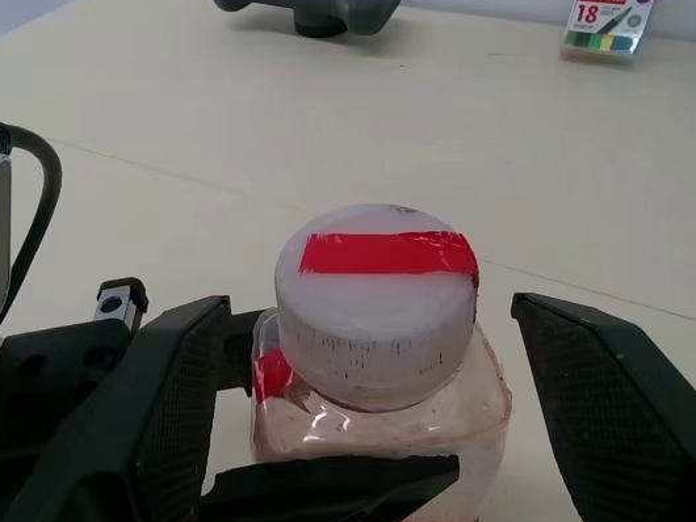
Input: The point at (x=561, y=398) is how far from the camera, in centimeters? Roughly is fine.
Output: Around 9 centimeters.
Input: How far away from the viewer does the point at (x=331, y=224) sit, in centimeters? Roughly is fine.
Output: Maybe 11 centimeters.
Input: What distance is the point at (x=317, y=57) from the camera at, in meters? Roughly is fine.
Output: The point at (x=317, y=57) sits about 0.54 meters away.
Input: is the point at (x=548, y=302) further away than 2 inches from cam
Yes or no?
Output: Yes.
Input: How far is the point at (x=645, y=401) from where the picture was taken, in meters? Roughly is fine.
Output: It's roughly 0.07 meters from the lens.
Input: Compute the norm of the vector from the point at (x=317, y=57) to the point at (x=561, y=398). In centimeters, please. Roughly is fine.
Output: Estimated: 52 centimeters.
